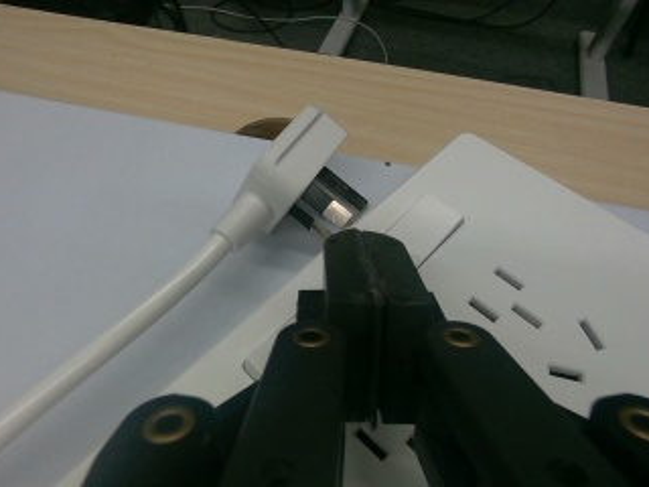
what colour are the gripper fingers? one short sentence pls The gripper fingers are black.
Guess how far the spot at pixel x=406, y=21 is from the lens. Answer in a sentence. The spot at pixel x=406, y=21 sits about 143.8 cm away.
Which of the spot at pixel x=546, y=82 and the white power strip seen at x=544, y=274 is at the front, depth-wise? Tell me briefly. The white power strip seen at x=544, y=274, it seems.
Check the photo: how much farther is the spot at pixel x=424, y=191 than the spot at pixel x=136, y=319? Answer in a sentence. The spot at pixel x=424, y=191 sits 2.2 cm further back.
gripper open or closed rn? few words Closed, fingertips together
Find which of the spot at pixel x=489, y=57 and the spot at pixel x=47, y=337 lies farther from the camera. Answer in a sentence. The spot at pixel x=489, y=57 is the more distant one.
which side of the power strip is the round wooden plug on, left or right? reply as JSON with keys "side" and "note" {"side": "left", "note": "the plug isn't wooden, it has a white plastic-looking body"}
